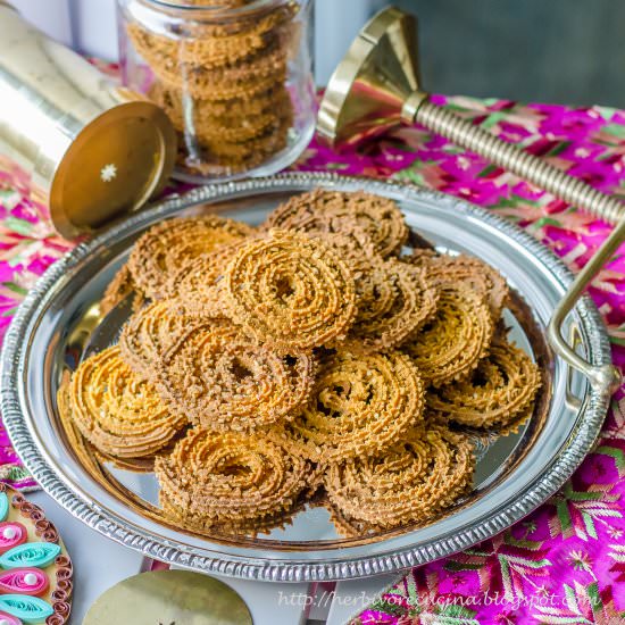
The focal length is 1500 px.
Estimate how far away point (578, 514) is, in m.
0.60
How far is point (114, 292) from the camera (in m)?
0.67
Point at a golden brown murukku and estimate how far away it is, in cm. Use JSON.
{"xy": [209, 42], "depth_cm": 69.4}
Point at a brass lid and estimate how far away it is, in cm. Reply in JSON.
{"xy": [111, 167], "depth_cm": 70.7}
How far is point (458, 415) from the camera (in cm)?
60.8
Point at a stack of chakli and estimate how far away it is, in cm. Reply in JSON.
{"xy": [301, 367], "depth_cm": 59.1}
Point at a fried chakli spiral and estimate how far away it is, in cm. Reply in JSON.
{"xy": [233, 378], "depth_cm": 59.3}
